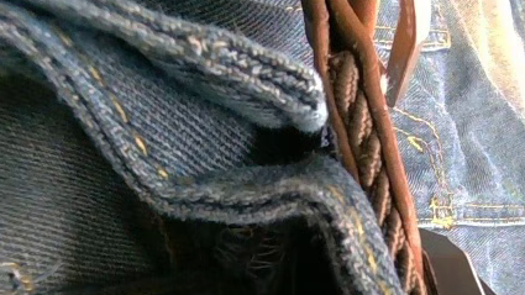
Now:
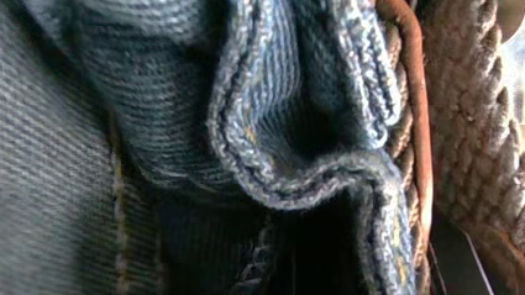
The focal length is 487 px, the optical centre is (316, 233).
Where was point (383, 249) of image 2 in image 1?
moved
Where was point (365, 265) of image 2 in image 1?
moved
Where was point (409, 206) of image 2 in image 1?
moved
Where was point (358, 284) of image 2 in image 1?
on the gripper
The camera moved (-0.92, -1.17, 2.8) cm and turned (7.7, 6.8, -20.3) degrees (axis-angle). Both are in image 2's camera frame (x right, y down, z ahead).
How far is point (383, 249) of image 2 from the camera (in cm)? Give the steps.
Same point in image 1: it moved, so can't triangulate
Depth ≈ 5.6 cm
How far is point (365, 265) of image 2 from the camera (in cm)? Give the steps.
Same point in image 1: it moved, so can't triangulate
Depth ≈ 5.7 cm
